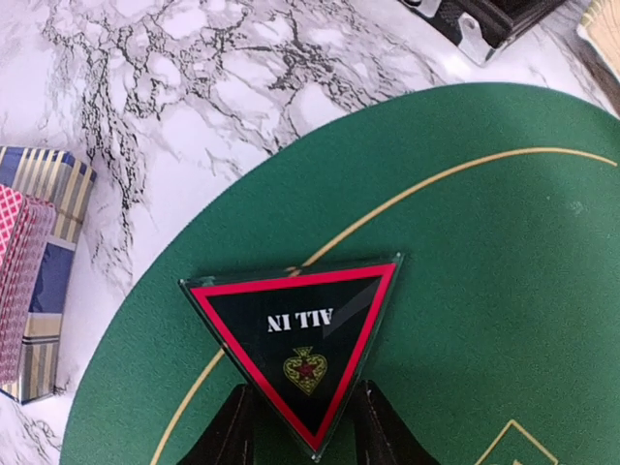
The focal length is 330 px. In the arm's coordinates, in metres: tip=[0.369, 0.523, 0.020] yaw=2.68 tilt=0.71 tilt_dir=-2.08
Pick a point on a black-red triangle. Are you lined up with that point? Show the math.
Black-red triangle: pixel (302, 358)
Where the gripper would land if it went straight down: (305, 398)
Offset right in the picture ≈ -0.001 m
Offset up in the picture ≈ 0.014 m
Picture right, in the arm's axes = (cos(yaw), sin(yaw)) = (cos(2.68), sin(2.68)) = (-0.895, 0.445)
Picture up, in the arm's axes = (-sin(yaw), cos(yaw)) = (-0.445, -0.895)
Move = offset right × picture right + offset up × picture up = -0.001 × (-0.895, 0.445) + 0.014 × (-0.445, -0.895) = (-0.005, -0.013) m
Goal = tip + move = (0.369, 0.523) + (-0.005, -0.013) = (0.364, 0.510) m
Distance to move = √((-0.005)² + (-0.013)²) = 0.014 m
Lined up (within 0.02 m)? 0.014 < 0.02, so yes
